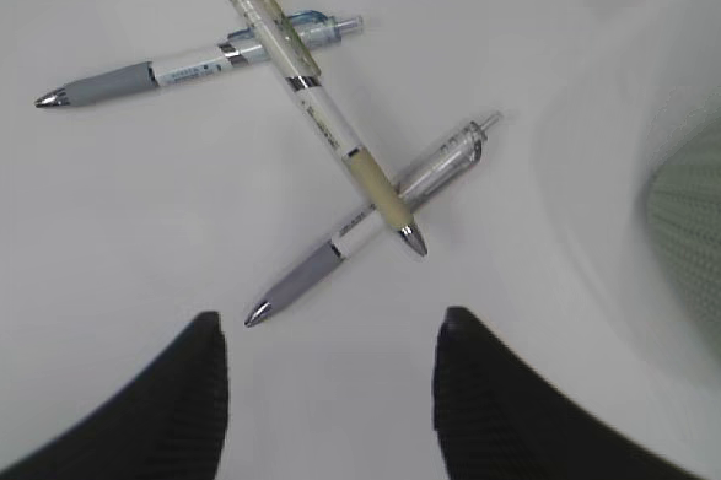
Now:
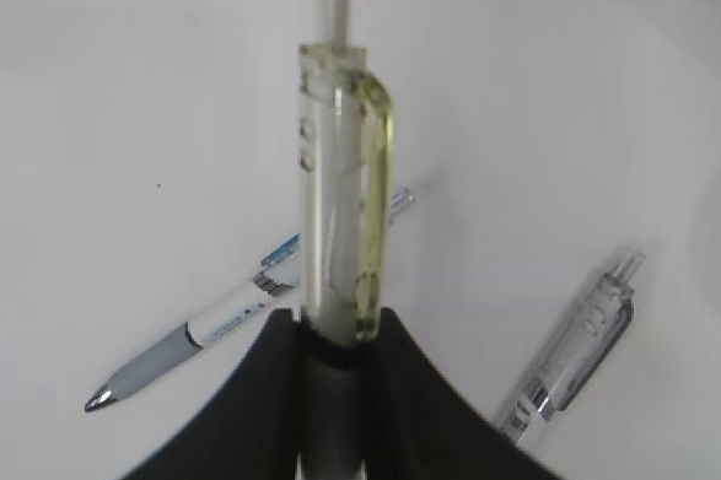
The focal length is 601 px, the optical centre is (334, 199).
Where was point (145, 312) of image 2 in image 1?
[115, 45]
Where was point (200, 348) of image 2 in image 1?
[157, 85]
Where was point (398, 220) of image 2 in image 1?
[345, 40]
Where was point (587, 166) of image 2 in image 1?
[487, 46]
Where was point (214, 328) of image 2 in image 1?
[173, 72]
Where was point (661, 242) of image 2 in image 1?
[515, 116]
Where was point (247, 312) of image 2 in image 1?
[205, 67]
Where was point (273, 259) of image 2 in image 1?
[237, 35]
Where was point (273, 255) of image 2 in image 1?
[238, 33]
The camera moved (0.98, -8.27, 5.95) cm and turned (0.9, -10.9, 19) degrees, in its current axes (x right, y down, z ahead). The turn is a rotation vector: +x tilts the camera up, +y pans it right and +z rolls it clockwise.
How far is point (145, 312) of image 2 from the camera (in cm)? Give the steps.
In image 1: (115, 45)
Lens distortion: small
Without the rotation = (115, 45) rotated by (-0.9, 10.9, -19) degrees = (202, 120)
Parallax in y = 120 - 312 = -192 px
Pixels from centre = 120 - 199 = -79 px
Depth = (focal length * move down - pixels from centre * move ahead) / parallax = (601 * (-8.27) - (-79) * 5.95) / (-192) = (-4970.27 - (-470.05)) / (-192) = -4500.22 / (-192) = 23.4 cm
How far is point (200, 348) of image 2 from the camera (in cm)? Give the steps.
In image 1: (157, 85)
Lens distortion: small
Without the rotation = (157, 85) rotated by (-0.9, 10.9, -19) degrees = (250, 142)
Parallax in y = 142 - 348 = -206 px
Pixels from centre = 142 - 199 = -57 px
Depth = (focal length * move down - pixels from centre * move ahead) / parallax = (601 * (-8.27) - (-57) * 5.95) / (-206) = (-4970.27 - (-339.15)) / (-206) = -4631.12 / (-206) = 22.5 cm
